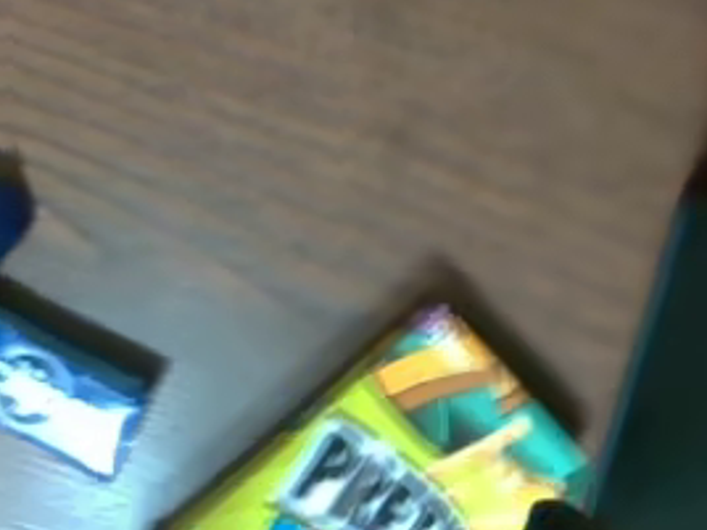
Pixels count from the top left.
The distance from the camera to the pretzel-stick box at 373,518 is 30.0 centimetres.
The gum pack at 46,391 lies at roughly 29.5 centimetres from the camera.
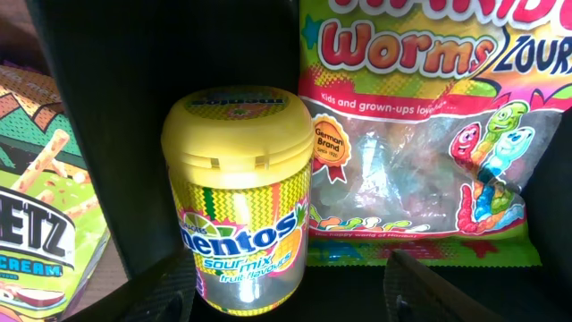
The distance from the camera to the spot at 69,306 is 16.8 centimetres.
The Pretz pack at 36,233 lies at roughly 13.2 centimetres from the camera.
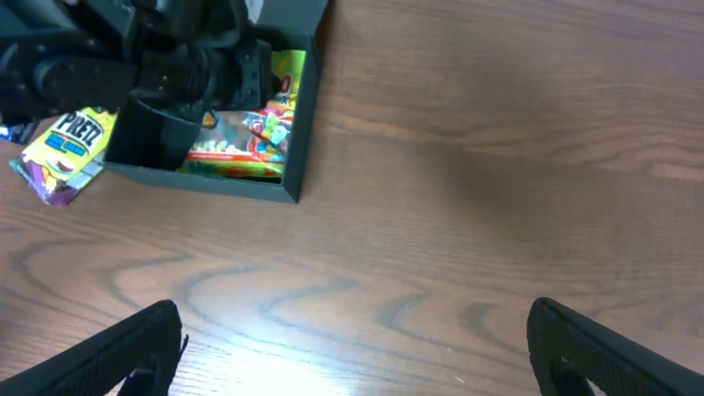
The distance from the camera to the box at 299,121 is 39.6 centimetres.
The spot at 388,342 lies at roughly 39.5 centimetres from the camera.
